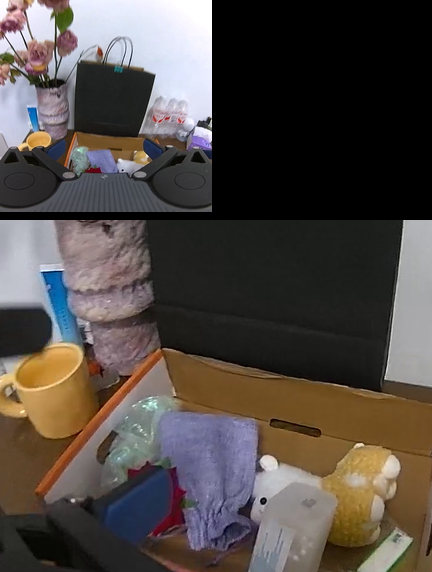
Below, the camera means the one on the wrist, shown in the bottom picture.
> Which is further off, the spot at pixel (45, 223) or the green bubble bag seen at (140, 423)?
The spot at pixel (45, 223) lies farther out.
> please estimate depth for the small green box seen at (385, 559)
28.2 cm or so.
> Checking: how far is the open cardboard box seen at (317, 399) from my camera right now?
Depth: 44.9 cm.
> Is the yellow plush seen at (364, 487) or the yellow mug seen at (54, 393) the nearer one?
It looks like the yellow plush is nearer.
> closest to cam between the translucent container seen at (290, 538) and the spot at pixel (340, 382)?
The translucent container seen at (290, 538) is closest.
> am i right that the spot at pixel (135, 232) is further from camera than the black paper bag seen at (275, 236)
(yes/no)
yes
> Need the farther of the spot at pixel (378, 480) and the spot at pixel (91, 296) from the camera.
The spot at pixel (91, 296) is farther.
